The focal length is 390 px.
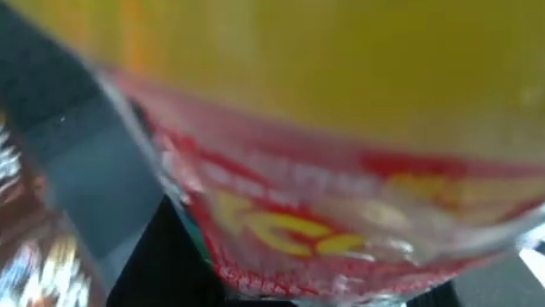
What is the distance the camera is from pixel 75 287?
0.292m

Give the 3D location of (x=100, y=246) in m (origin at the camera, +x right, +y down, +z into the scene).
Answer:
(-0.171, 0.092, 0.401)

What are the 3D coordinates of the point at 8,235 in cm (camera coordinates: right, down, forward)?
(-15.8, 4.9, 24.1)

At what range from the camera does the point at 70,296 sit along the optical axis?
0.293 metres

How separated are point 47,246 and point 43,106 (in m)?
0.242

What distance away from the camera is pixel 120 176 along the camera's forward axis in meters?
0.461

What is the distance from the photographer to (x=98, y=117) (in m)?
0.494

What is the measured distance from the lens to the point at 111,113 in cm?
50.1

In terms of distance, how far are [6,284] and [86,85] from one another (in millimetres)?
275

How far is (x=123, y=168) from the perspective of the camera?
18.48 inches

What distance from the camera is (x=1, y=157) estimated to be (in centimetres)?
37.7

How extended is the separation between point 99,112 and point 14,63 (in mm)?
118

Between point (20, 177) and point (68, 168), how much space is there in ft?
0.200

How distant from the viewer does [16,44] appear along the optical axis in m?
0.376

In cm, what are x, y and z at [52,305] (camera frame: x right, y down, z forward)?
(-15.2, 10.5, 28.1)

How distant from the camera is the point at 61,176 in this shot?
0.455m
